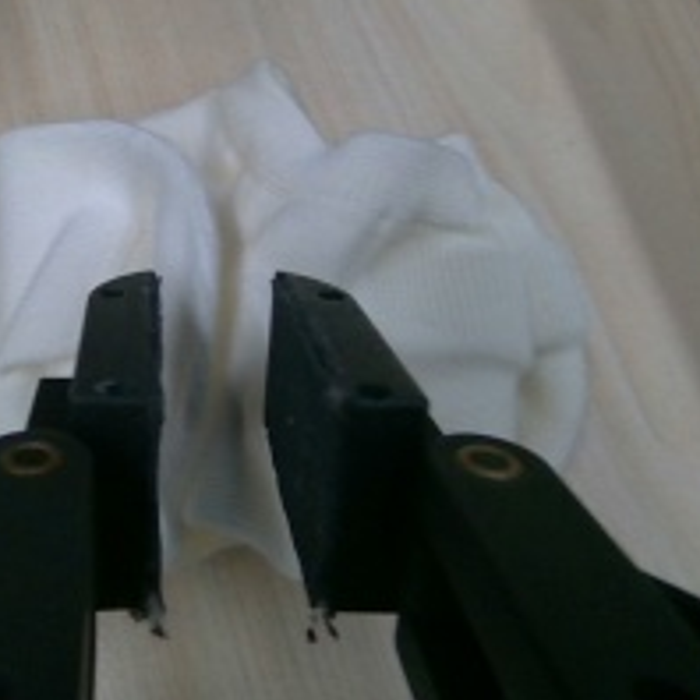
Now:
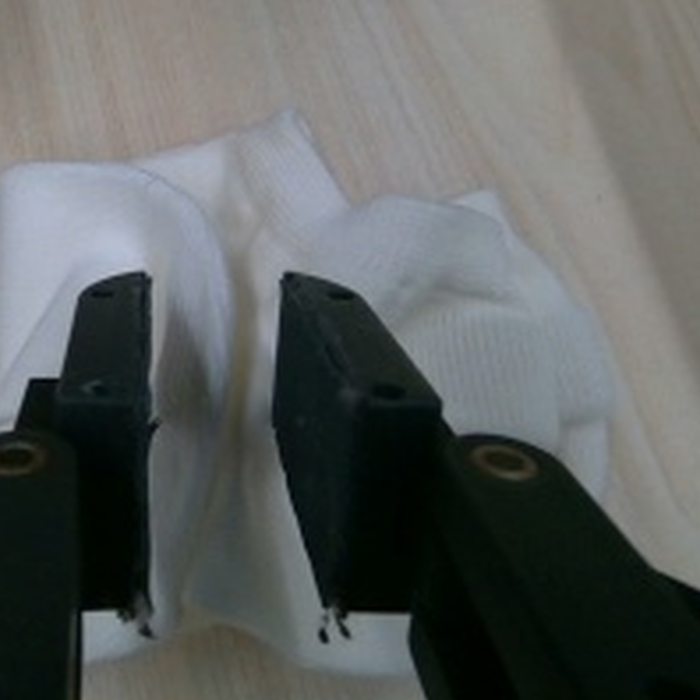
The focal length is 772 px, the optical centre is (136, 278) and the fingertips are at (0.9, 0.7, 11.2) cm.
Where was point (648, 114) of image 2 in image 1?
[616, 60]
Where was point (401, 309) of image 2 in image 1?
[380, 240]
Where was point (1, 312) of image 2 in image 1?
[0, 270]
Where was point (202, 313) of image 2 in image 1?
[188, 261]
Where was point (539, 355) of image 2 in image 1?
[513, 284]
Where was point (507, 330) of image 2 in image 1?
[482, 260]
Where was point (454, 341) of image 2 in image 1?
[431, 272]
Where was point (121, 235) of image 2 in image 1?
[109, 187]
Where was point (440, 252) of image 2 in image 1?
[416, 186]
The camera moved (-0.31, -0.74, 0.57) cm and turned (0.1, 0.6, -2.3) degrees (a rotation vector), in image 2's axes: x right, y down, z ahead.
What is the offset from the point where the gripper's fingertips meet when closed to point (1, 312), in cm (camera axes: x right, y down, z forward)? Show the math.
Same point in image 1: (0, 270)
Lens distortion: small
Corrected for the turn = (0, 270) rotated by (-0.1, -0.6, 2.3) degrees = (-8, 266)
Parallax in y = 266 − 312 = -46 px
Pixels from centre = 266 − 278 = -12 px
Depth = (focal length × move down − pixels from centre × move ahead) / parallax = (772 × (-0.74) − (-12) × 0.57) / (-46) = (-571.28 − (-6.84)) / (-46) = -564.44 / (-46) = 12.3 cm
Right of the camera = (x − centre x) × depth / focal length = (1 − 136) × 12.3 / 772 = -2.2 cm
Down from the camera = (y − centre y) × depth / focal length = (312 − 278) × 12.3 / 772 = 0.5 cm
Offset = (right, down, depth) − fingertips = (-2.2, 0.5, 12.3) − (0.9, 0.7, 11.2) = (-3.1, -0.2, 1.1) cm
If I closed now, would that point be between the fingertips? maybe
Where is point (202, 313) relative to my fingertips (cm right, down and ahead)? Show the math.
Same point in image 1: (188, 261)
Lens distortion: small
Corrected for the turn = (188, 261) rotated by (-0.1, -0.6, 2.3) degrees = (180, 264)
Parallax in y = 264 − 313 = -49 px
Pixels from centre = 264 − 278 = -14 px
Depth = (focal length × move down − pixels from centre × move ahead) / parallax = (772 × (-0.74) − (-14) × 0.57) / (-49) = (-571.28 − (-7.98)) / (-49) = -563.3 / (-49) = 11.5 cm
Right of the camera = (x − centre x) × depth / focal length = (202 − 136) × 11.5 / 772 = 1.0 cm
Down from the camera = (y − centre y) × depth / focal length = (313 − 278) × 11.5 / 772 = 0.5 cm
Offset = (right, down, depth) − fingertips = (1.0, 0.5, 11.5) − (0.9, 0.7, 11.2) = (0.1, -0.2, 0.3) cm
If I closed now, would that point be between the fingertips? yes
